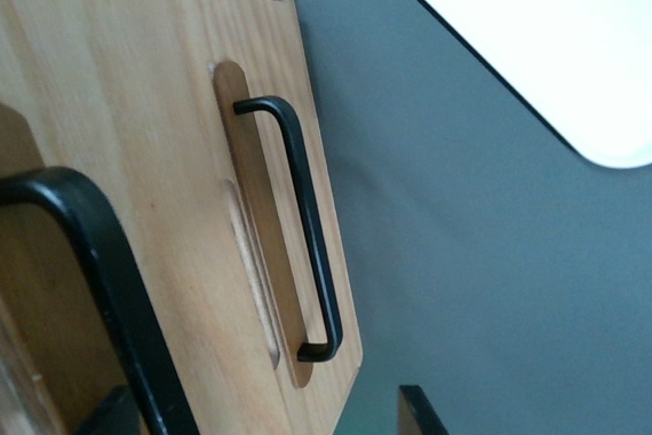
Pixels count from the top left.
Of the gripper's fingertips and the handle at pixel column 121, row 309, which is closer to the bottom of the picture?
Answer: The gripper's fingertips are nearer the bottom of the picture than the handle at pixel column 121, row 309.
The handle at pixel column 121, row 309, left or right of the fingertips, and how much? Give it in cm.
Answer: About 3.4 cm left.
